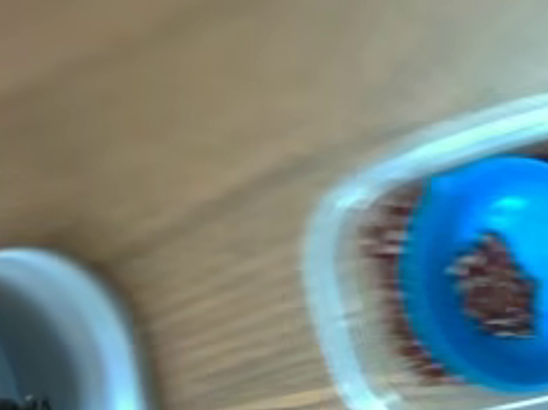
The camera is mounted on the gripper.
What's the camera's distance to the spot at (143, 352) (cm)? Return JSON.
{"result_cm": 44.4}
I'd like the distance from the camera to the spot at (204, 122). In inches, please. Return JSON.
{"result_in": 16.4}
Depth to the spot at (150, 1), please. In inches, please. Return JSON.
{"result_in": 16.8}
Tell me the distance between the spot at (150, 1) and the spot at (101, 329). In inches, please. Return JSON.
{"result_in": 7.0}
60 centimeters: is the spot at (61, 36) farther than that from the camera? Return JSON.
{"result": false}
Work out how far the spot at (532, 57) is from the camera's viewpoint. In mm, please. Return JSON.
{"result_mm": 330}
